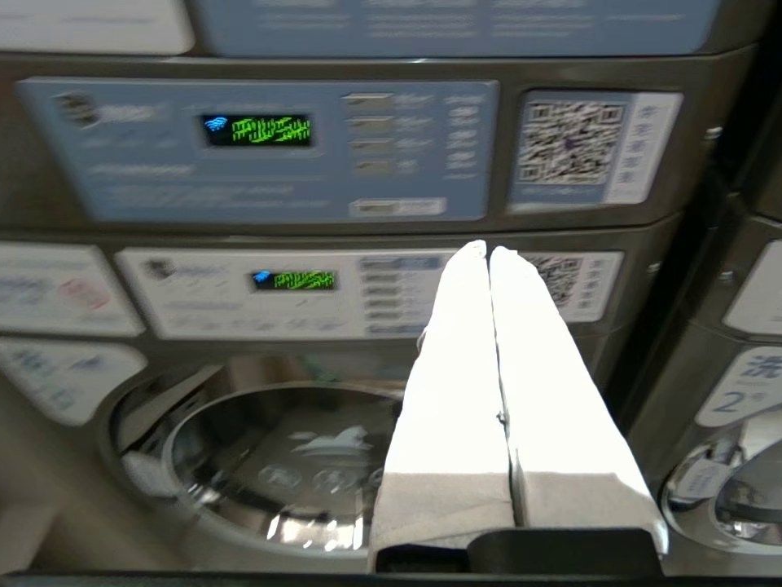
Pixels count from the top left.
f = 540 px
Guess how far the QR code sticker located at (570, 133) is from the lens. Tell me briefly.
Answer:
In camera coordinates, the QR code sticker located at (570, 133) has a depth of 358 millimeters.
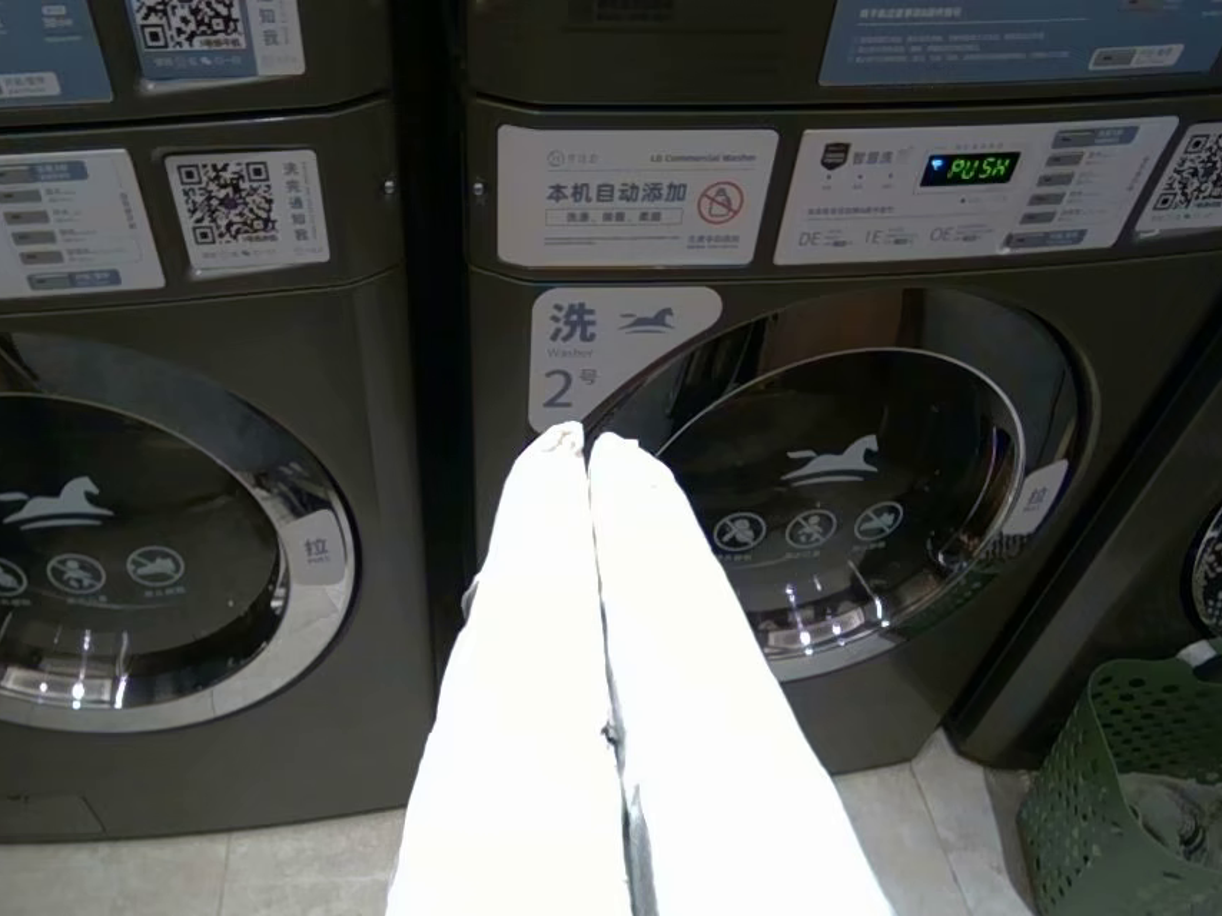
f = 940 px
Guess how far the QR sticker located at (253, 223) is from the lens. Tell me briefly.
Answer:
In camera coordinates, the QR sticker located at (253, 223) has a depth of 675 millimeters.
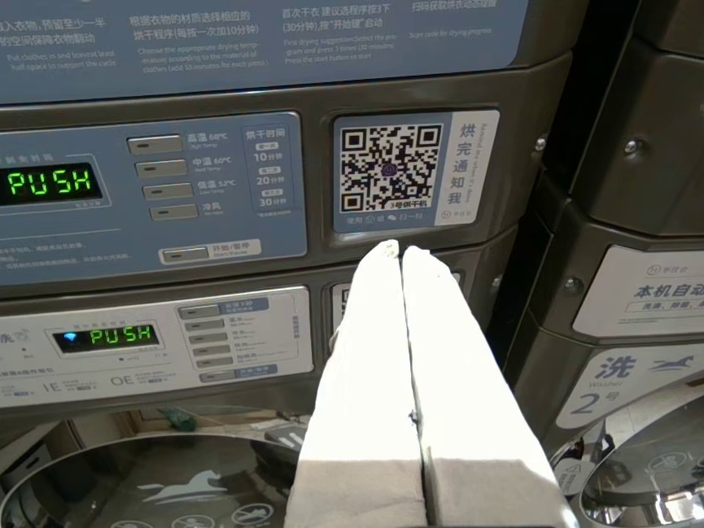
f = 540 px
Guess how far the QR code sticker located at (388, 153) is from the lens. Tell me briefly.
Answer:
In camera coordinates, the QR code sticker located at (388, 153) has a depth of 327 millimeters.
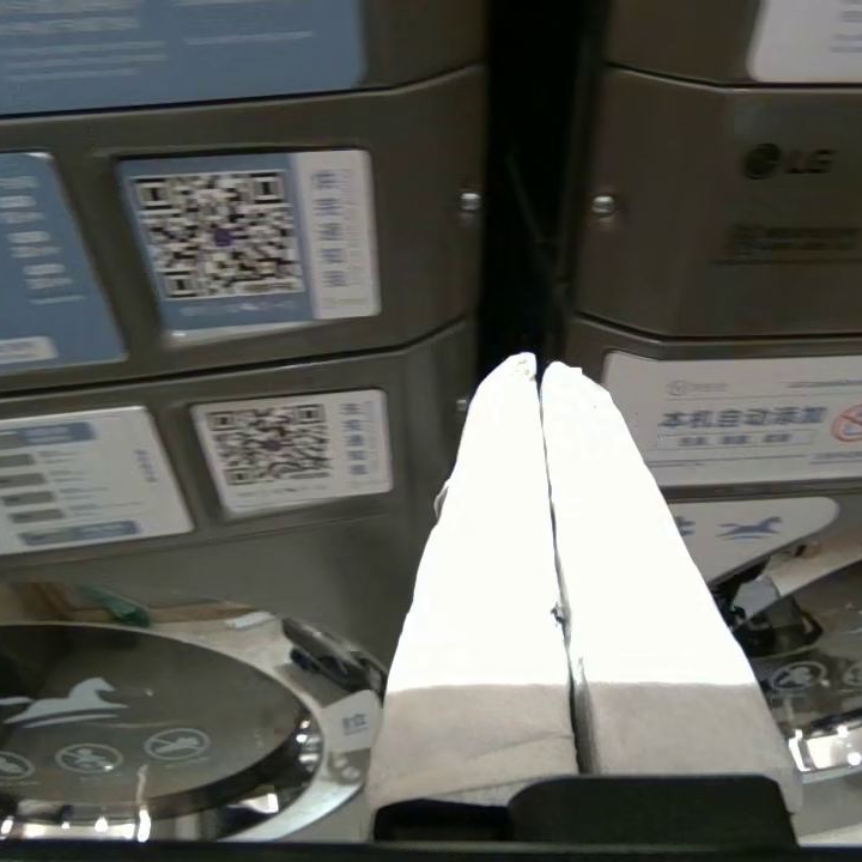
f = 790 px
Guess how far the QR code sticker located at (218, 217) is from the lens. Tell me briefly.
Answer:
In camera coordinates, the QR code sticker located at (218, 217) has a depth of 336 millimeters.
